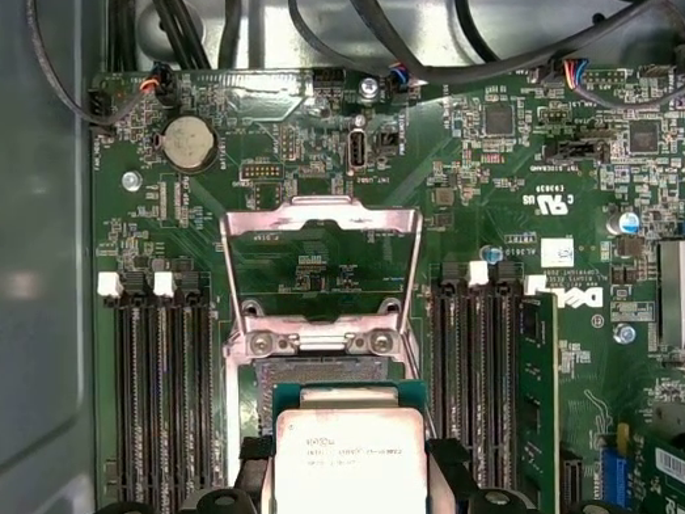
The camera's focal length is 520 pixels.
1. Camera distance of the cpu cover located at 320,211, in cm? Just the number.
20.4
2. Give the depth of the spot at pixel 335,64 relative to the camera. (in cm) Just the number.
21.9
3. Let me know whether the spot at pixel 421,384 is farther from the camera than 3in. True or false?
True
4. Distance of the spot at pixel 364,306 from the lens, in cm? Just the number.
20.6
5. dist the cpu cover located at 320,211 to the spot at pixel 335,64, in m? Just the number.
0.066
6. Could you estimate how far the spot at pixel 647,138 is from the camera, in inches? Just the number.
8.3
